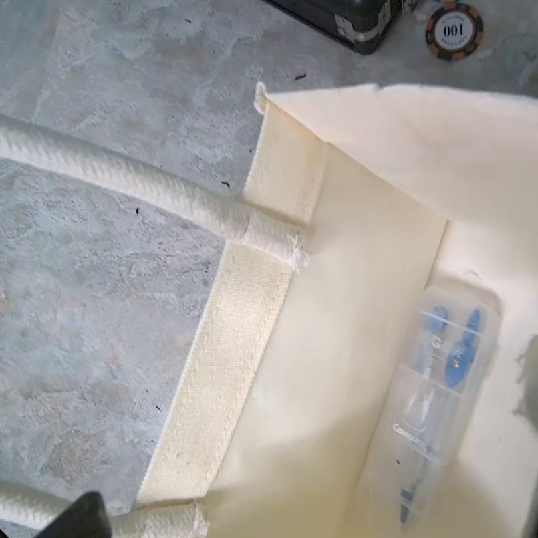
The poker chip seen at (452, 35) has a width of 4 cm.
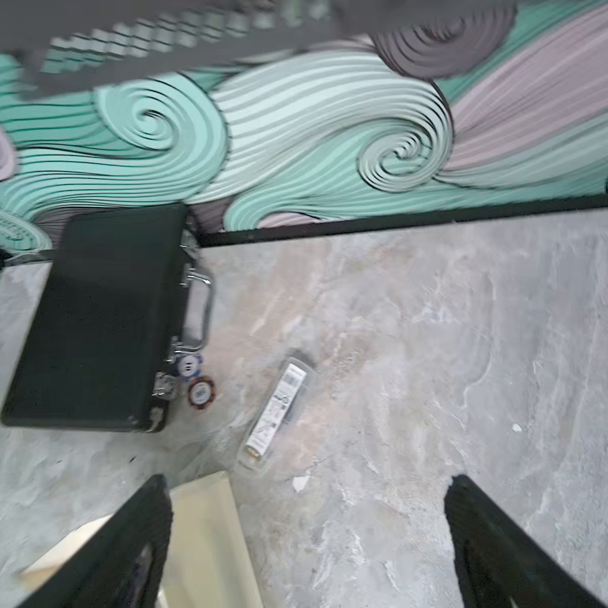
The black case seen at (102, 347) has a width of 23 cm.
